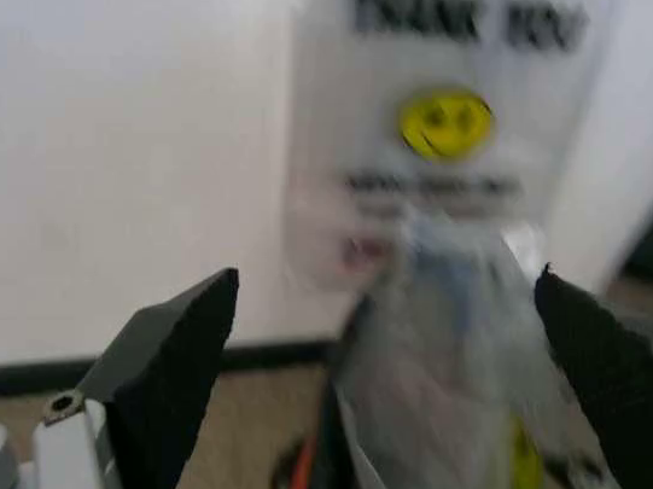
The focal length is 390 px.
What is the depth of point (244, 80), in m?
0.387
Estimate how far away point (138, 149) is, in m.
0.399
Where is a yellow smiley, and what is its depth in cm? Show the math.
Position in the image: (444, 123)
Edges: (403, 137), (490, 112)
Apparent span = √((490 - 403)² + (137 - 112)²) = 91 px
Actual span ≈ 9.9 cm
Distance = focal length · actual span / apparent span = 390 · 9.9 / 91 = 42.4 cm
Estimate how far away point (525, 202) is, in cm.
50.2
